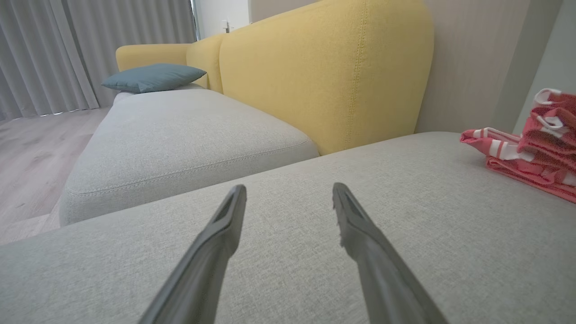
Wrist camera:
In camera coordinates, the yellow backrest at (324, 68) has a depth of 0.552 meters.
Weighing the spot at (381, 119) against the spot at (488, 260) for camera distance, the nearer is the spot at (488, 260).
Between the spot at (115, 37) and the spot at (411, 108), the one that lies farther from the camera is the spot at (115, 37).
